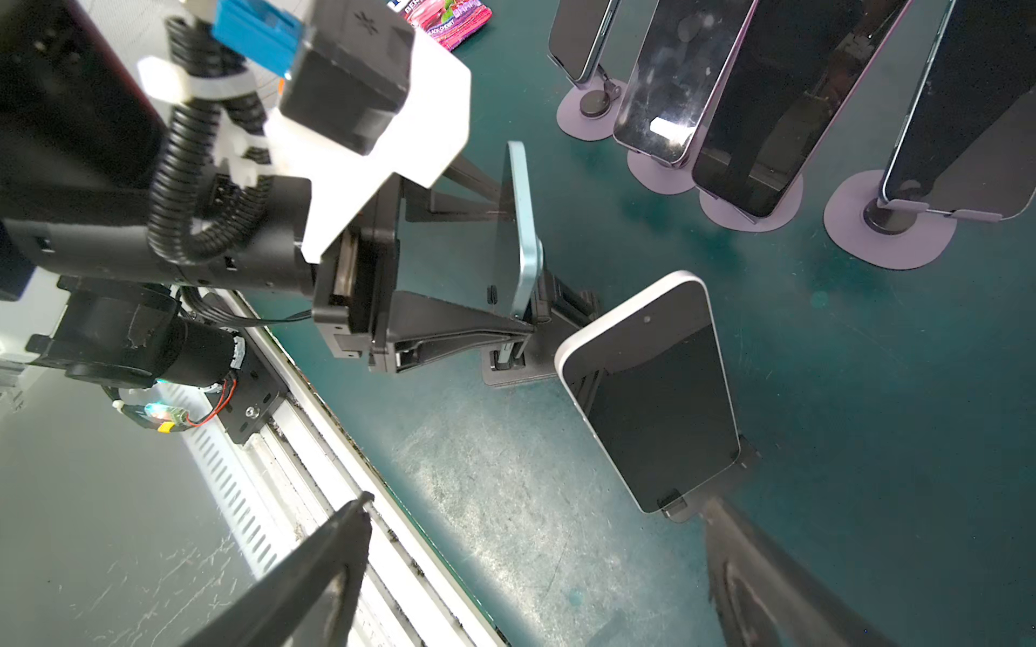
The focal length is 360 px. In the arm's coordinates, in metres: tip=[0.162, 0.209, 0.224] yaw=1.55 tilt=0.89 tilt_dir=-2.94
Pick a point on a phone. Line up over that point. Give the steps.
Phone: at (638, 367)
Going straight down, the gripper lands at: (605, 489)
Error right in the picture ≈ 0.032 m
Error up in the picture ≈ 0.052 m
Picture right, in the arm's axes = (cos(yaw), sin(yaw)) = (cos(1.55), sin(1.55)) = (0.021, 1.000)
Picture up, in the arm's axes = (-sin(yaw), cos(yaw)) = (-1.000, 0.021)
Move = error right · picture right + error up · picture up = 0.032 · (0.021, 1.000) + 0.052 · (-1.000, 0.021) = (-0.051, 0.033) m
New position = tip + move = (0.162, 0.209) + (-0.051, 0.033) = (0.111, 0.242) m
Length of the move = √((-0.051)² + 0.033²) = 0.061 m
Already lined up (within 0.02 m)? 0.061 ≥ 0.02, so no
